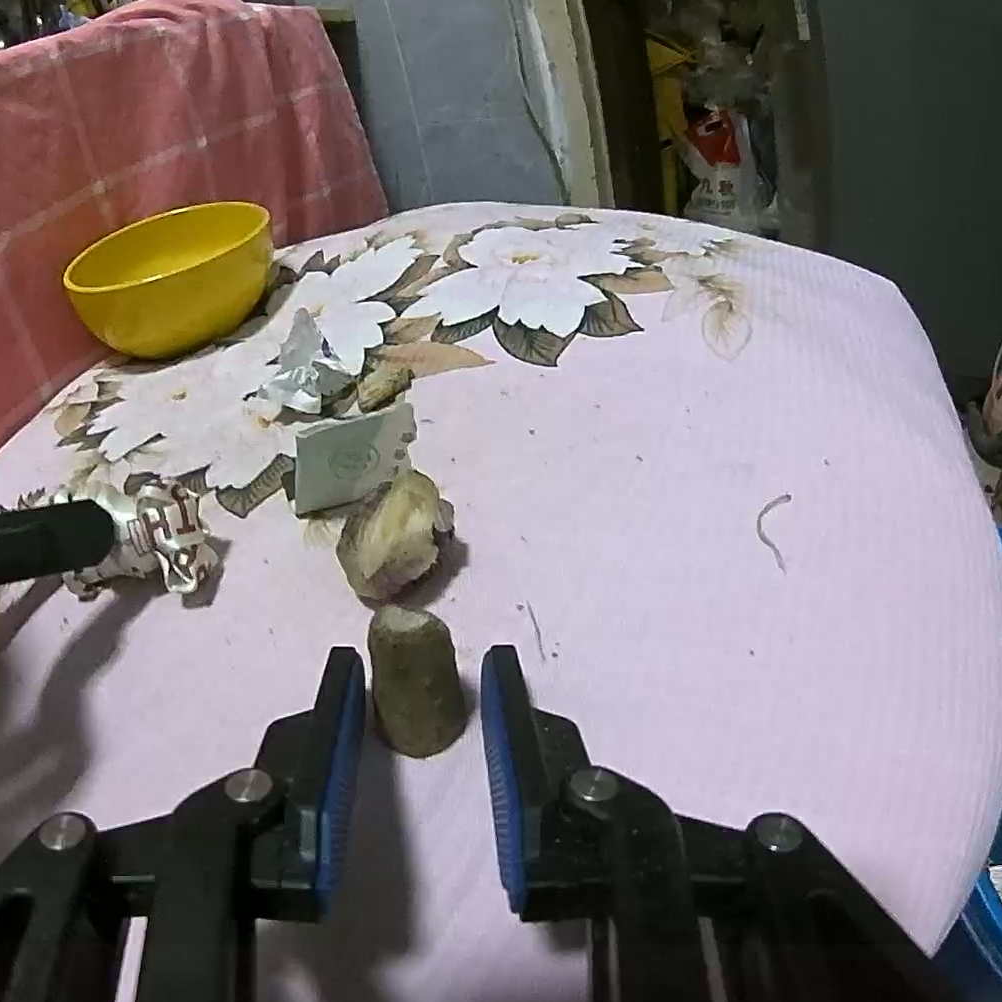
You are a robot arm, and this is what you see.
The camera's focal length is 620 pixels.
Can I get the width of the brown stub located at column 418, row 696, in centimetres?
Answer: 1.6 cm
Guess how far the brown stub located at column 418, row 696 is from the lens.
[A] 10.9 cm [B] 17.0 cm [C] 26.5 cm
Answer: A
